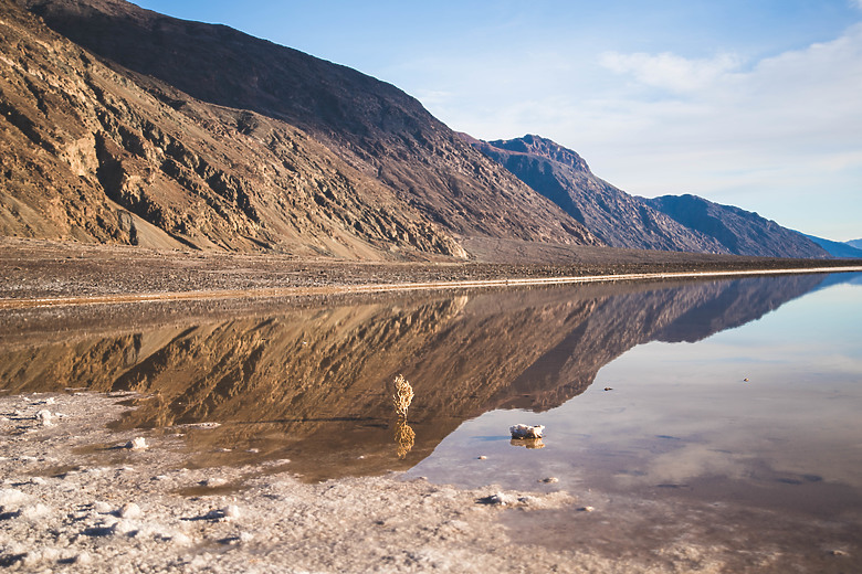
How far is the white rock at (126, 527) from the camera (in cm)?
541.0
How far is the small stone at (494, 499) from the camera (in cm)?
616.0
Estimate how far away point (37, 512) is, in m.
5.73
